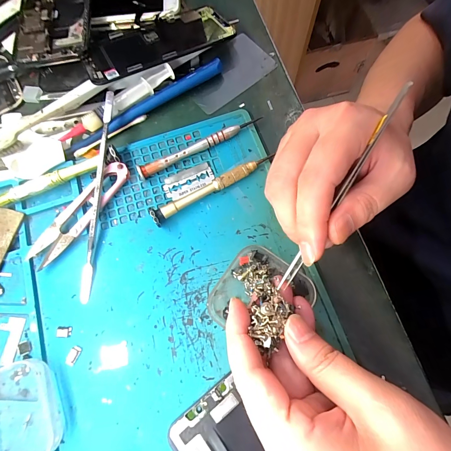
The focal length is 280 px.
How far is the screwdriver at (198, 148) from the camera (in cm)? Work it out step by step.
Edge pixels: (137, 172), (262, 118)
Physical size across the line of sight ≈ 11.6 cm
Apparent size = sqrt((262 - 137)^2 + (172 - 118)^2) = 136 px
Depth = focal length * physical size / apparent size = 280 * 11.6 / 136 = 23.9 cm
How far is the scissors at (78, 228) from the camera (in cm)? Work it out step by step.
Edge pixels: (123, 162), (27, 259)
Physical size across the line of sight ≈ 11.0 cm
Apparent size = sqrt((123 - 27)^2 + (259 - 162)^2) = 136 px
Depth = focal length * physical size / apparent size = 280 * 11.0 / 136 = 22.6 cm
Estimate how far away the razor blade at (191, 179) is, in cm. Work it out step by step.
Edge pixels: (164, 193), (212, 170)
Physical size across the line of sight ≈ 4.5 cm
Apparent size = sqrt((212 - 164)^2 + (193 - 170)^2) = 53 px
Depth = focal length * physical size / apparent size = 280 * 4.5 / 53 = 23.8 cm
